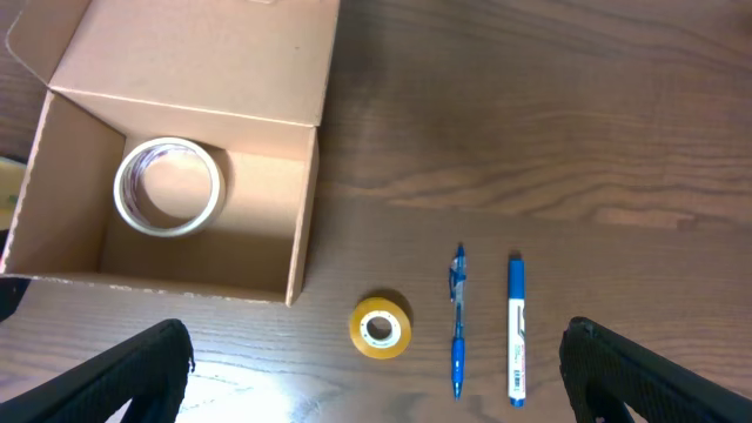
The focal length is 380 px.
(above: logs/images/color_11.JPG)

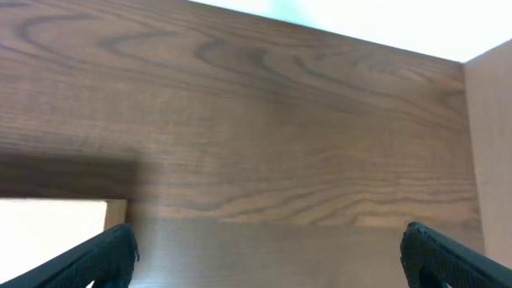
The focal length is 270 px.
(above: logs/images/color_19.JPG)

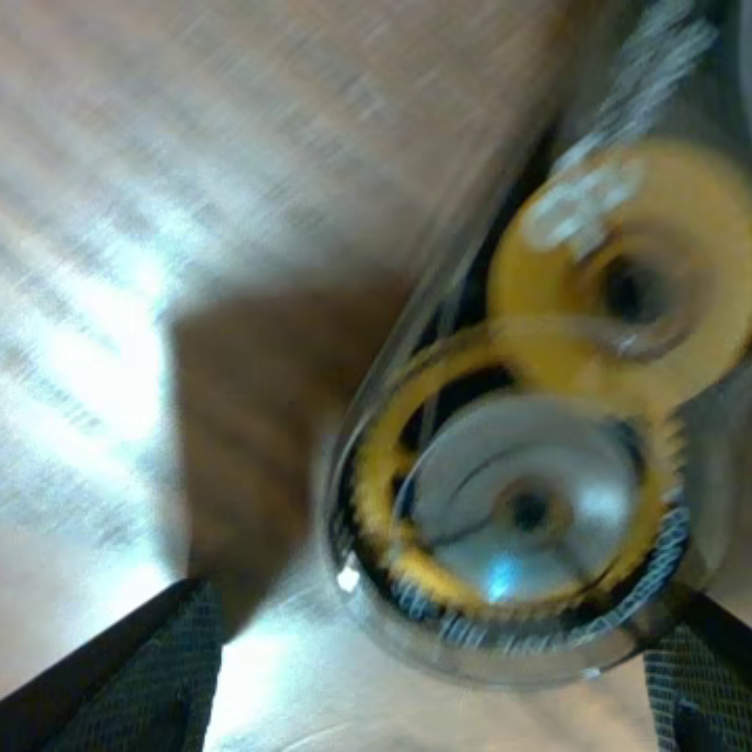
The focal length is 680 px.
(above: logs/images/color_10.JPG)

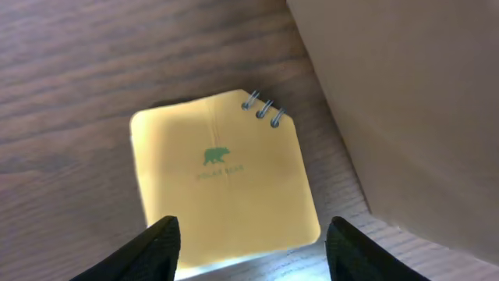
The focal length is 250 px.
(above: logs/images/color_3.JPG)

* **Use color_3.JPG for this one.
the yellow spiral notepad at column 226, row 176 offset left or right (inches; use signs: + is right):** -0.4
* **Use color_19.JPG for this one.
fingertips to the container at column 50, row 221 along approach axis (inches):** 5.2
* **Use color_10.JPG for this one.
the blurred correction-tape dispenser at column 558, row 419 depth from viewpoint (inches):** 3.1
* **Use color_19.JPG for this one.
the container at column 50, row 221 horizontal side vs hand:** left
